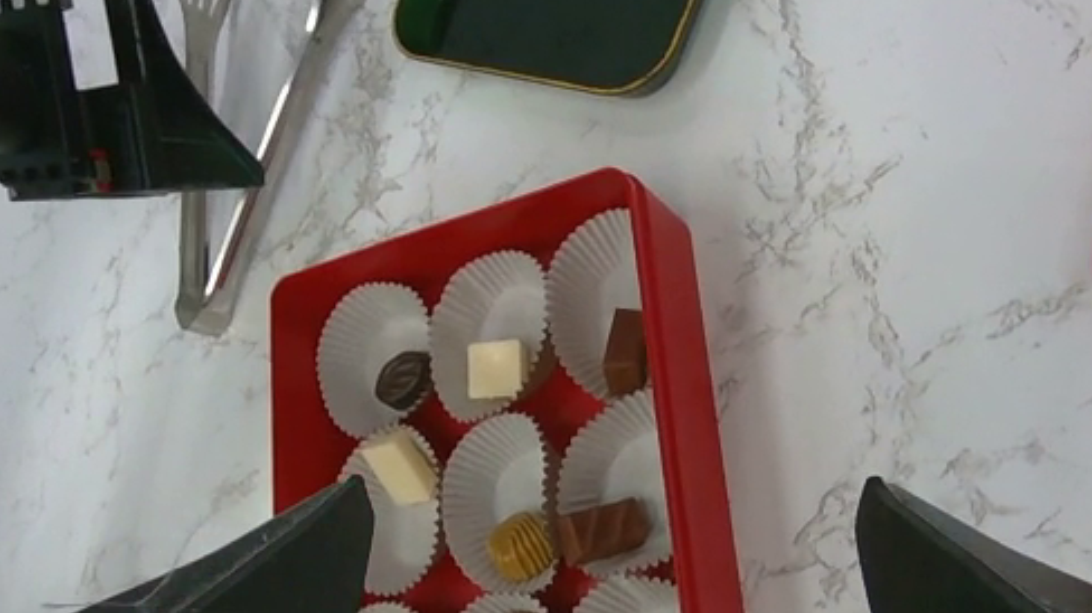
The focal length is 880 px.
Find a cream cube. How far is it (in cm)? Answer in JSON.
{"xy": [397, 464], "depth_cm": 42.2}
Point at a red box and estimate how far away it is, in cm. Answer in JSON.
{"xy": [307, 448], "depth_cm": 43.0}
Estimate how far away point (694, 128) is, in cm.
41.8
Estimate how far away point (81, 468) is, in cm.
56.9
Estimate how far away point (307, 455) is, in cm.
42.9
